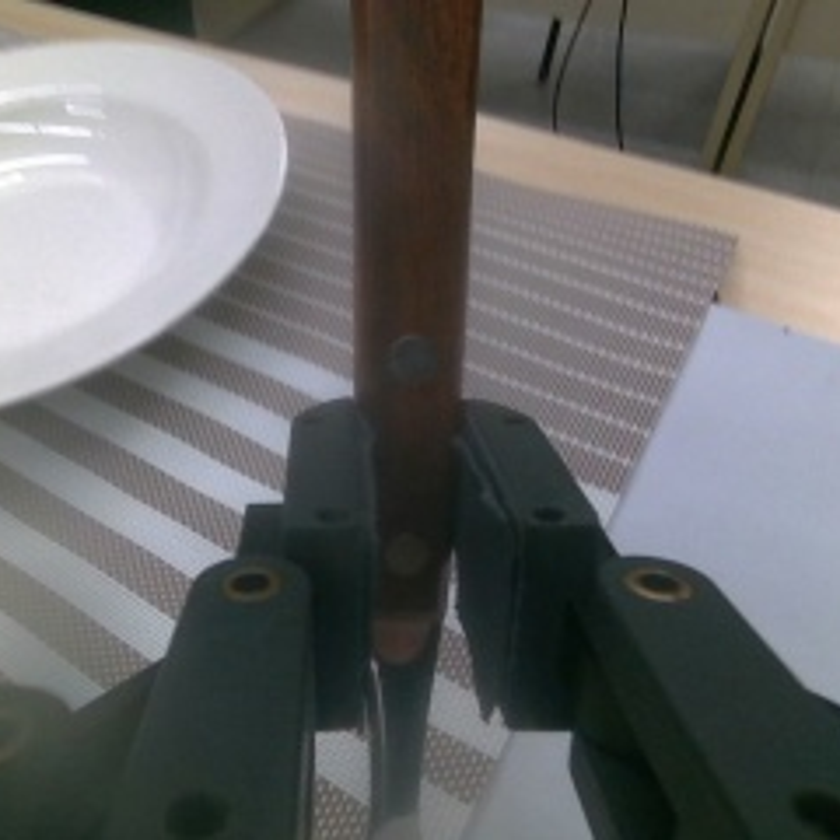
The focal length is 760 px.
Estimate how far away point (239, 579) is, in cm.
6.8
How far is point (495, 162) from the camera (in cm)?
34.2
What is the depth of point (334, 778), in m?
0.17
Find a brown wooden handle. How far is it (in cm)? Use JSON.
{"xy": [414, 323], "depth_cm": 8.2}
